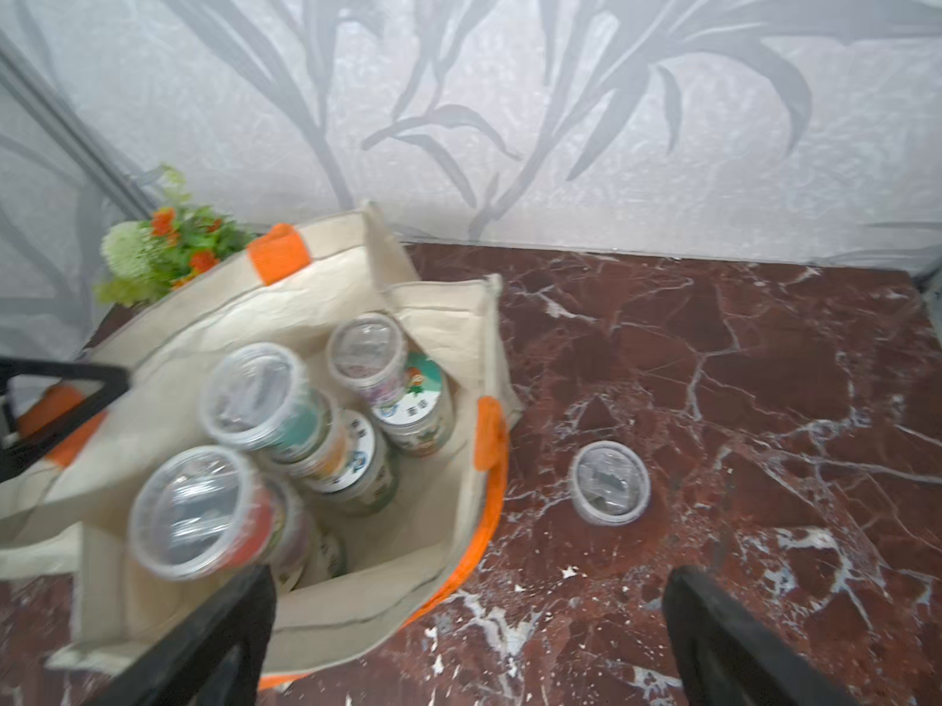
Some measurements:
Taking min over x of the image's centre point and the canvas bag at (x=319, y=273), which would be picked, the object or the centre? the object
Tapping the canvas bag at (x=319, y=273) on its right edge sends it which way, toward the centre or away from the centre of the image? away from the centre
